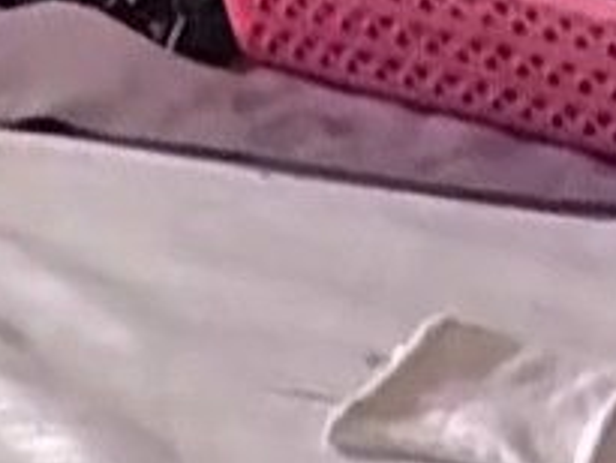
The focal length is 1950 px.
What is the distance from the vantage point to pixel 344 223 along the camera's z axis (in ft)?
2.281

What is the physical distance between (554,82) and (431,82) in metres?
0.060

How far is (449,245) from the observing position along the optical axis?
26.79 inches

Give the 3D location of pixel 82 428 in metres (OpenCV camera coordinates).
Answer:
(-0.066, 0.058, 0.586)

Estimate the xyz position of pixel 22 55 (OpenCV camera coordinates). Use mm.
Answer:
(-116, -72, 826)

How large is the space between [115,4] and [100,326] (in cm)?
25.5

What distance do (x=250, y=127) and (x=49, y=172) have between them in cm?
7.7

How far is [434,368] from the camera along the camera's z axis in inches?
23.21

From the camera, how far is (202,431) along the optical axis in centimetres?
58.7

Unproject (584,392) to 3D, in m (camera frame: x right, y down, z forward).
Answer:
(0.082, 0.048, 0.577)

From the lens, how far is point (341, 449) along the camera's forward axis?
56.9cm

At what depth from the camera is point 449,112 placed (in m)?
0.763

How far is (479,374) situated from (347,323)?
2.46 inches

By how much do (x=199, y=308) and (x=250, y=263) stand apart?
0.034m

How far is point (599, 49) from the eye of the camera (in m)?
0.697

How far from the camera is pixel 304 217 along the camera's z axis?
0.702 meters

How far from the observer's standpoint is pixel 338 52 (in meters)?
0.789
